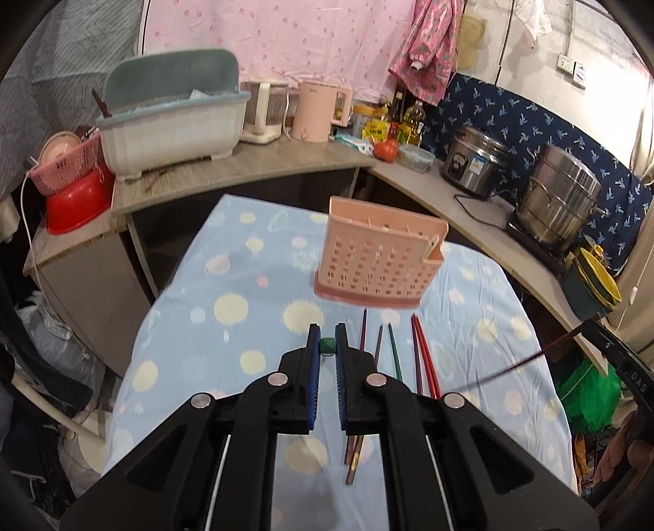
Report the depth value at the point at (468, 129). Approximately 774mm.
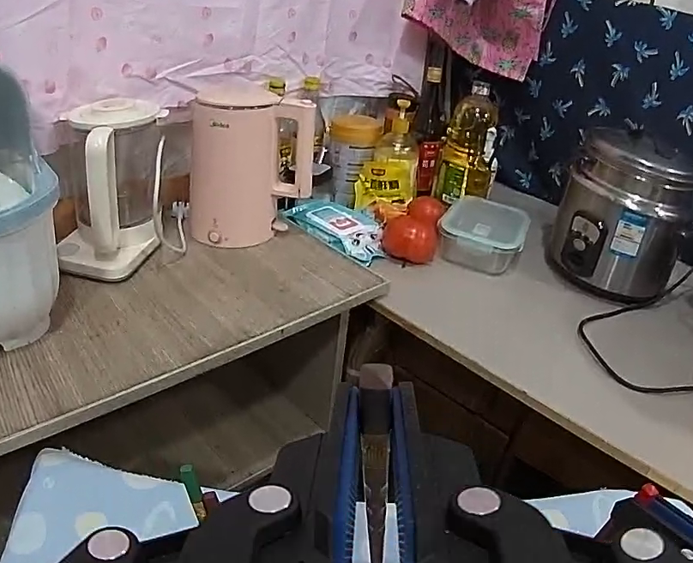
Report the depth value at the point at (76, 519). Approximately 431mm.
